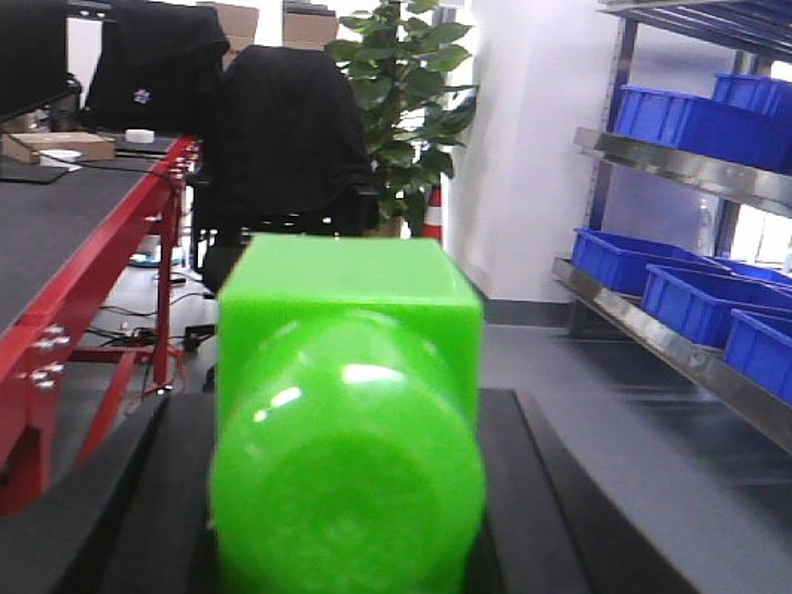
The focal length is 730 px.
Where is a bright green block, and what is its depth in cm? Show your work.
Location: (347, 426)
Endpoints: (216, 426), (475, 426)
Span in the image = 475 - 216 = 259 px
Real span ≈ 2.9 cm
Distance from the camera = focal length × real span / span in the image = 730 × 2.9 / 259 = 8.2 cm
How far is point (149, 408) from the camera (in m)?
0.109
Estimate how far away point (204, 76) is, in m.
2.521
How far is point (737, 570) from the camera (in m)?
1.748
